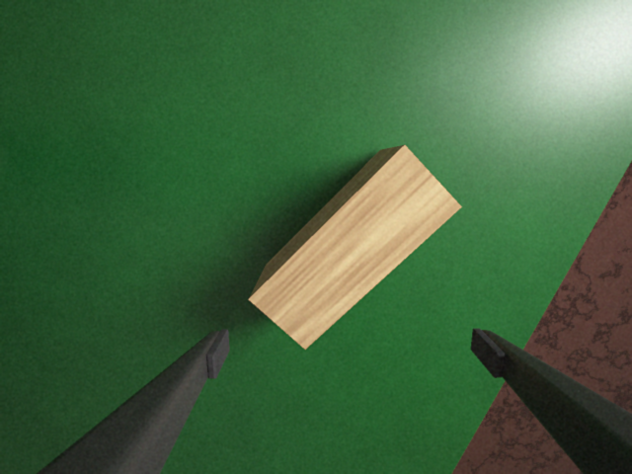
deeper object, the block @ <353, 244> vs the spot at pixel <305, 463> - The spot at pixel <305, 463>.
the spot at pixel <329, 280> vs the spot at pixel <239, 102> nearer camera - The spot at pixel <329, 280>.
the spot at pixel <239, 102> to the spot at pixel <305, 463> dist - 30.2 centimeters.
